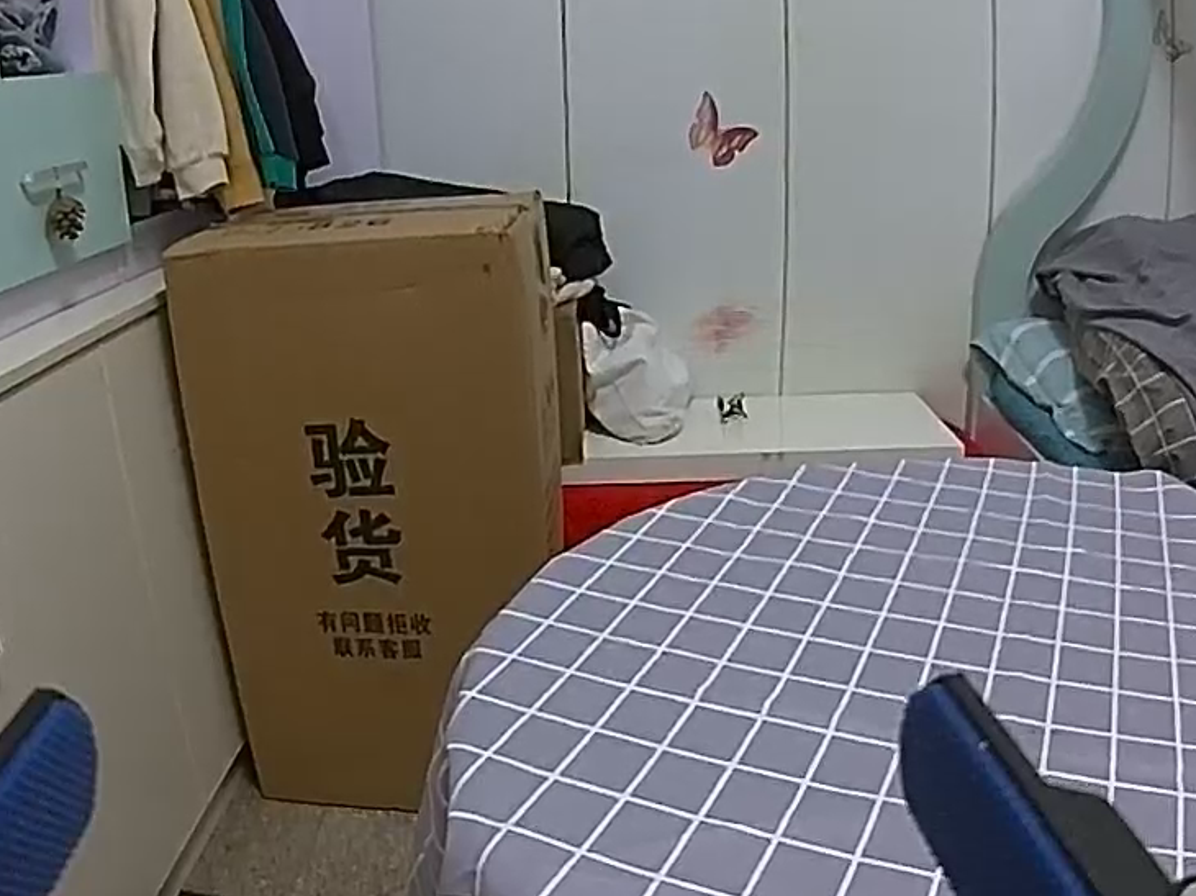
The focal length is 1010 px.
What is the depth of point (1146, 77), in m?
1.555
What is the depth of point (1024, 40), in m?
1.596
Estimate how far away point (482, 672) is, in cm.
49.8
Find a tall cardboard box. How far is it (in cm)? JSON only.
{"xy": [362, 356], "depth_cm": 118.3}
